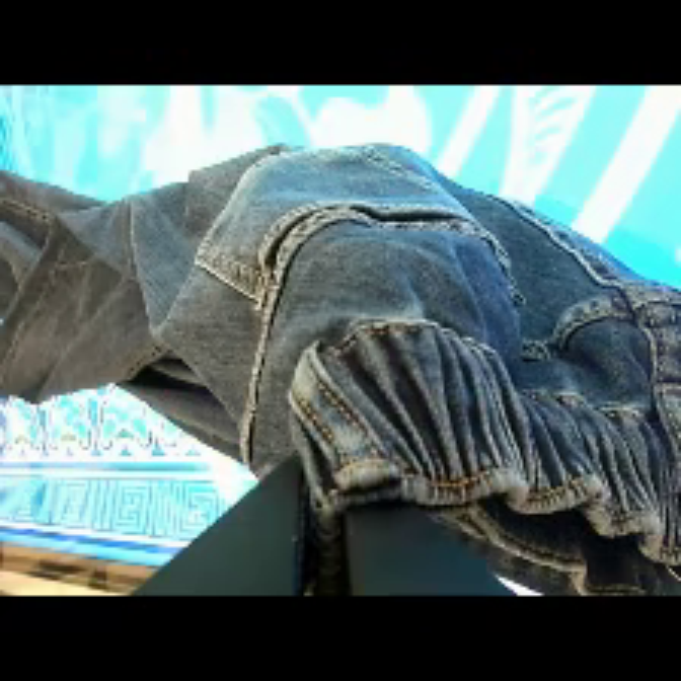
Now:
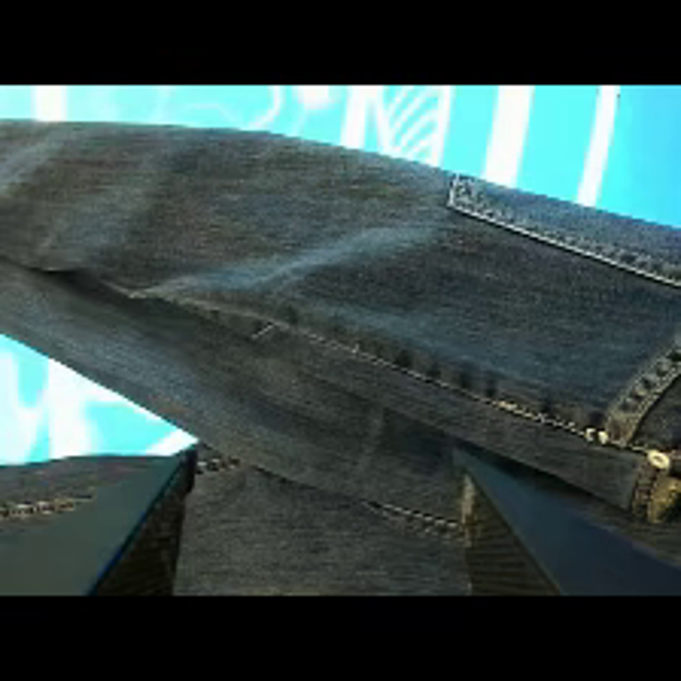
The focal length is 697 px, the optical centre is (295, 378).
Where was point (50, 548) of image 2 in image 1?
on the gripper
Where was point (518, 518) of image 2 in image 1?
on the gripper
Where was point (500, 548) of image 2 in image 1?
on the gripper
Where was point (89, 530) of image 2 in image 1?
on the gripper
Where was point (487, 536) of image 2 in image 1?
on the gripper
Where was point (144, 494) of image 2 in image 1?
on the gripper
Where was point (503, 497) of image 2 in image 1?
on the gripper
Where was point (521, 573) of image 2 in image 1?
on the gripper
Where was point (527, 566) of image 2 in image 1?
on the gripper
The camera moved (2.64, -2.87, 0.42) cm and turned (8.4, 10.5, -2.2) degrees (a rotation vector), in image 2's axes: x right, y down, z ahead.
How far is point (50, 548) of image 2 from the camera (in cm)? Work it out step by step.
In image 1: it moves with the camera, so can't triangulate
Depth by eye ≈ 13.0 cm
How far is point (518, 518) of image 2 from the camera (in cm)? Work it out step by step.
In image 1: it moves with the camera, so can't triangulate
Depth by eye ≈ 16.0 cm
